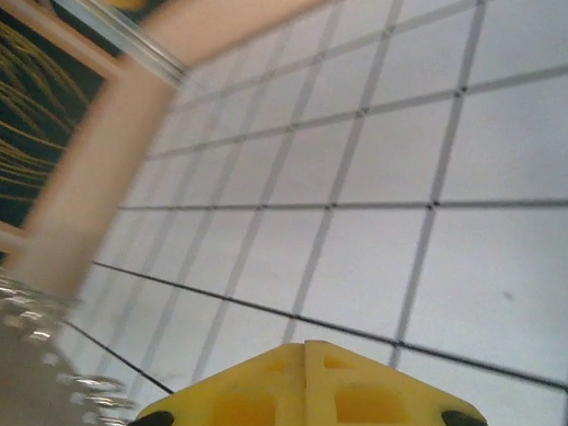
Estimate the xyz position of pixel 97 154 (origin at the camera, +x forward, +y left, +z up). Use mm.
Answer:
(792, 338, 106)

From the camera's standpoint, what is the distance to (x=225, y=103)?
65.1cm

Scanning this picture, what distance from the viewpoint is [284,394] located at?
6.9 centimetres

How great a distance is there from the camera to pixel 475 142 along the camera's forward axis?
30.5cm

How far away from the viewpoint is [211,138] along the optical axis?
0.628 meters

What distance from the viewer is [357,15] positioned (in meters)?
0.498

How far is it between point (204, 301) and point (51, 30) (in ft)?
1.951

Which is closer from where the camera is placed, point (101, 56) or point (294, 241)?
point (294, 241)

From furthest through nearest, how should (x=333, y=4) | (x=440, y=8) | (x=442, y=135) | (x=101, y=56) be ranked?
(x=101, y=56)
(x=333, y=4)
(x=440, y=8)
(x=442, y=135)

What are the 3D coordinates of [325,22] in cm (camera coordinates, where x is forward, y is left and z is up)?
(54.5, -5.3, 24.3)

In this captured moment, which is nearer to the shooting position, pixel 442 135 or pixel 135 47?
pixel 442 135

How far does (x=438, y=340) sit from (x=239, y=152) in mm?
362

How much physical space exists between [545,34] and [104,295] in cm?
62.2

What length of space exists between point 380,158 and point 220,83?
16.32 inches

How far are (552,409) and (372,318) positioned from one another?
11.9cm

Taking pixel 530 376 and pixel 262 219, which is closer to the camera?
pixel 530 376

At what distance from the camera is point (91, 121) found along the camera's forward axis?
0.787 metres

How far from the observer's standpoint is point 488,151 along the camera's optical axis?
0.967 feet

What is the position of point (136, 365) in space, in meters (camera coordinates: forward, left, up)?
(0.493, 0.166, -0.172)

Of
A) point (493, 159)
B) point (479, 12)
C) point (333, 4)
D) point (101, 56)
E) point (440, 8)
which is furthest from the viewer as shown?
point (101, 56)

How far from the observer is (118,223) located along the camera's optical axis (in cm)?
73.6

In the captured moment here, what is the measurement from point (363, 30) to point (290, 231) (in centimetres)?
24.6

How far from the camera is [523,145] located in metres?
0.277
